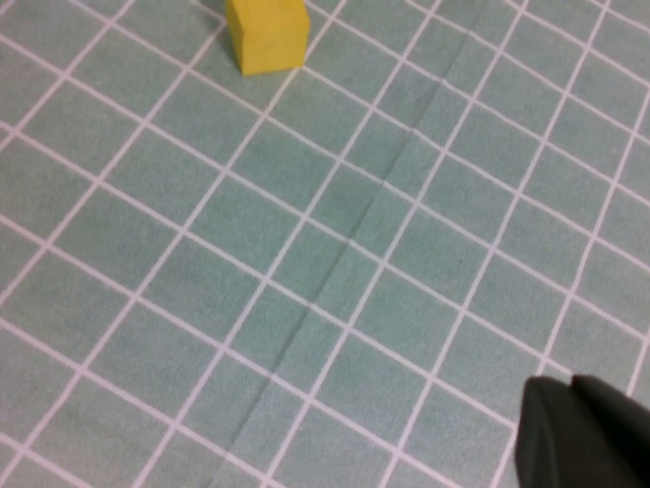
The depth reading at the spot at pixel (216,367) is 29.6 cm.
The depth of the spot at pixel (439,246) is 34.1 cm.
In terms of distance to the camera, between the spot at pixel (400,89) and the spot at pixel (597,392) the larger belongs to the spot at pixel (400,89).
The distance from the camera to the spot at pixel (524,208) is 36.0 cm.
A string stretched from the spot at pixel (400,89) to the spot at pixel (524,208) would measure 10.2 cm.
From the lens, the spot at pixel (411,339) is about 31.9 cm away.
